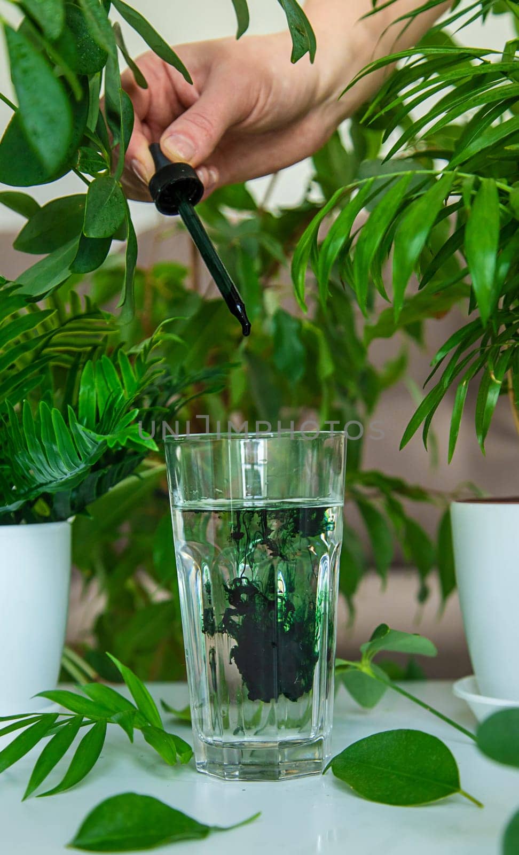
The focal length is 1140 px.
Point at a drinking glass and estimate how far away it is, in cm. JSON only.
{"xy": [258, 595], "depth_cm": 49.0}
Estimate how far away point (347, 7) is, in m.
0.72
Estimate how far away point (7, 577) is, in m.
0.53
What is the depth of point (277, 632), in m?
0.49
